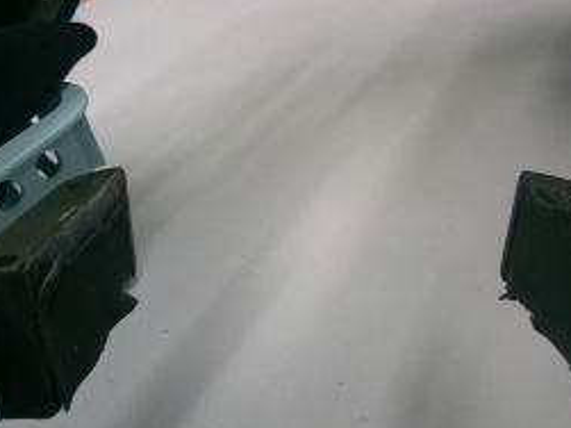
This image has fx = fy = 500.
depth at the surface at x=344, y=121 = 27.5 cm
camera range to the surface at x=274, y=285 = 19.3 cm
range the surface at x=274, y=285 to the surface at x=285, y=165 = 7.9 cm
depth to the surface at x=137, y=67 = 36.8 cm
